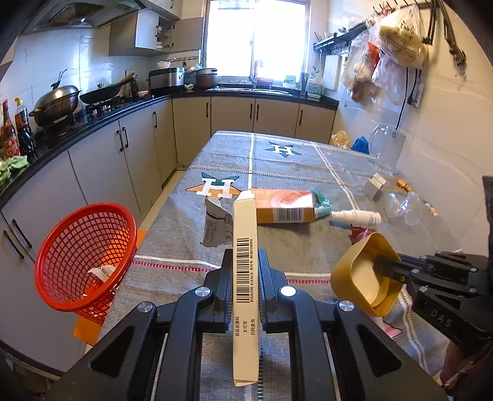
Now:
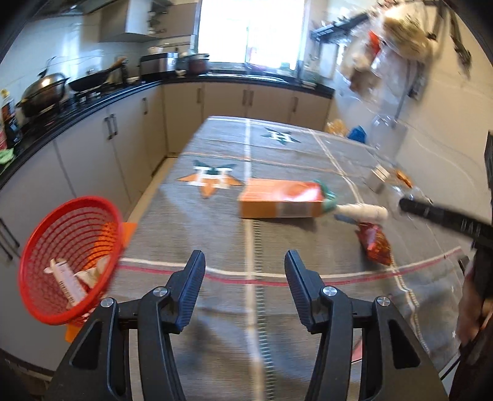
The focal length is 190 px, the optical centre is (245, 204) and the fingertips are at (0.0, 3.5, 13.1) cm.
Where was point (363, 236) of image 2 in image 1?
[355, 240]
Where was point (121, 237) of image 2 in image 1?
[133, 240]
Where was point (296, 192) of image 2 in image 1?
[290, 200]
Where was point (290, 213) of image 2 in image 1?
[284, 218]
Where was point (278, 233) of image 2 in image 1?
[274, 236]
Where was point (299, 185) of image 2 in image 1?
[294, 193]
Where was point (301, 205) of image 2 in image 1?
[294, 211]
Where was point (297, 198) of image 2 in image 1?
[291, 205]
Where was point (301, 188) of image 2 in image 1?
[295, 196]
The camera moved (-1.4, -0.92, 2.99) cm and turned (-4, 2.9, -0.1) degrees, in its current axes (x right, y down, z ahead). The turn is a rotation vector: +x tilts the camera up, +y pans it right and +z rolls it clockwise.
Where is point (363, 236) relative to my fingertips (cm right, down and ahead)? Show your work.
Same point in image 1: (355, 240)
Lens distortion: too large to triangulate
Depth by eye: about 22.2 cm
Right of the camera: about 16.3 cm
Down from the camera: about 4.4 cm
Offset = (right, down, depth) - fingertips = (16.3, 4.4, 22.2) - (0.0, 3.5, 13.1) = (16.3, 0.9, 9.1) cm
Would closing now pinch that exact spot? no
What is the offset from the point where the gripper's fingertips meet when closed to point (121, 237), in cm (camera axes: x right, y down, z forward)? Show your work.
Same point in image 1: (133, 240)
Lens distortion: too large to triangulate
Depth by eye: about 18.3 cm
Right of the camera: about -14.3 cm
Down from the camera: about 3.8 cm
Offset = (right, down, depth) - fingertips = (-14.3, 3.8, 18.3) - (0.0, 3.5, 13.1) = (-14.3, 0.3, 5.2) cm
Would closing now pinch that exact spot? no
